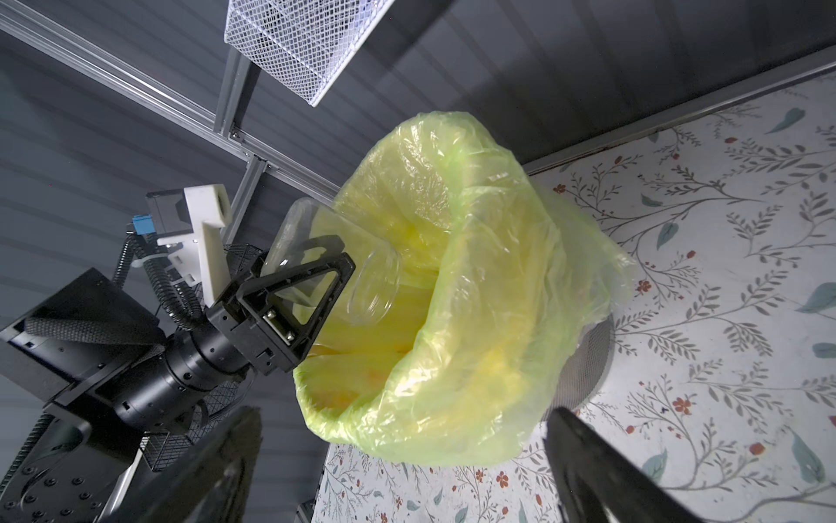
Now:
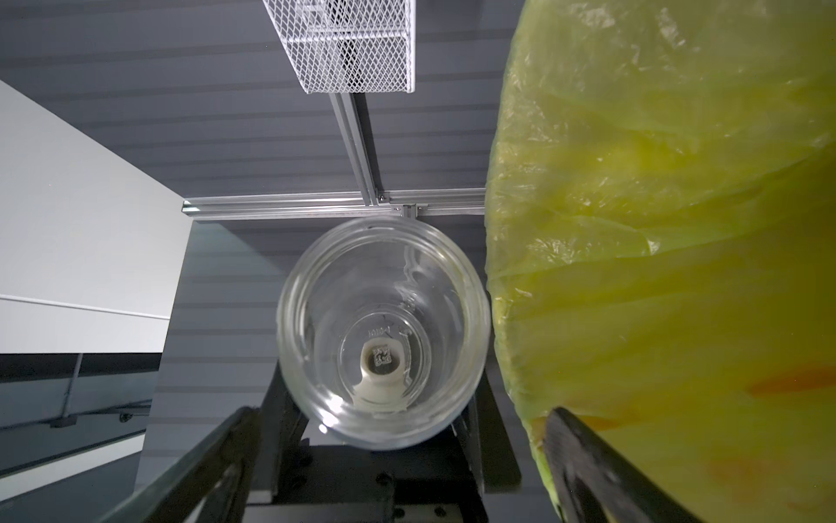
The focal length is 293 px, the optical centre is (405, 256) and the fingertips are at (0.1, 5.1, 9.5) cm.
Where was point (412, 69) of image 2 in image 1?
[320, 96]
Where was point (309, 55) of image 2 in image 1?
[244, 31]
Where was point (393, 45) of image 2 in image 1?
[314, 78]
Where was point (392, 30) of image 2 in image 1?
[318, 71]
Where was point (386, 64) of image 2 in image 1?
[303, 82]
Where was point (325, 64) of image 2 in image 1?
[255, 45]
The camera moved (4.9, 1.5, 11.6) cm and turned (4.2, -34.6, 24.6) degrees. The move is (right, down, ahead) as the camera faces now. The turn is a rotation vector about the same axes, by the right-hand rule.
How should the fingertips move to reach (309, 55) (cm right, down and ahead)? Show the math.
Same point in image 1: (244, 31)
Lens distortion: small
Without the rotation = (244, 31) rotated by (-4.2, 34.6, -24.6) degrees = (376, 133)
Parallax in y = 133 − 55 = 78 px
Pixels from centre = 133 − 256 = -123 px
Depth = (focal length × move down − pixels from centre × move ahead) / parallax = (293 × 1.5 − (-123) × 11.6) / 78 = (439.5 − (-1426.8)) / 78 = 1866.3 / 78 = 23.9 cm
Right of the camera ≈ -7.8 cm
Down from the camera ≈ -15.3 cm
From the fingertips = (right, down, depth) − fingertips = (-7.8, -15.3, 23.9) − (0.1, 5.1, 9.5) = (-7.9, -20.4, 14.4) cm
Would the fingertips close on that exact spot? no
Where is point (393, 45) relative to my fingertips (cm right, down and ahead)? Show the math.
Same point in image 1: (314, 78)
Lens distortion: small
Without the rotation = (314, 78) rotated by (-4.2, 34.6, -24.6) degrees = (434, 128)
Parallax in y = 128 − 45 = 83 px
Pixels from centre = 128 − 256 = -128 px
Depth = (focal length × move down − pixels from centre × move ahead) / parallax = (293 × 1.5 − (-128) × 11.6) / 83 = (439.5 − (-1484.8)) / 83 = 1924.3 / 83 = 23.2 cm
Right of the camera ≈ -0.9 cm
Down from the camera ≈ -15.6 cm
From the fingertips = (right, down, depth) − fingertips = (-0.9, -15.6, 23.2) − (0.1, 5.1, 9.5) = (-1.0, -20.7, 13.7) cm
Would the fingertips close on that exact spot? no
